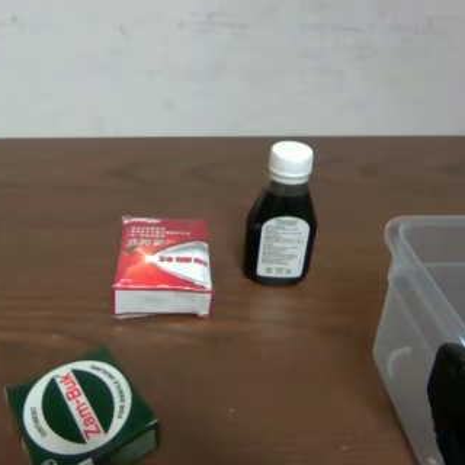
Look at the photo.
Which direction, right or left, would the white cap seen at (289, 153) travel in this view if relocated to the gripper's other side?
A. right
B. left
B.
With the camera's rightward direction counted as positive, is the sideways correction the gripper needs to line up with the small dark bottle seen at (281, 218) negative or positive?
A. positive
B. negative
A.
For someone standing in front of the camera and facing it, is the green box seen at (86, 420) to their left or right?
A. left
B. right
B.
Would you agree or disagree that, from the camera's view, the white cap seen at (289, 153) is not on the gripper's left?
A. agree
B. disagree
A.
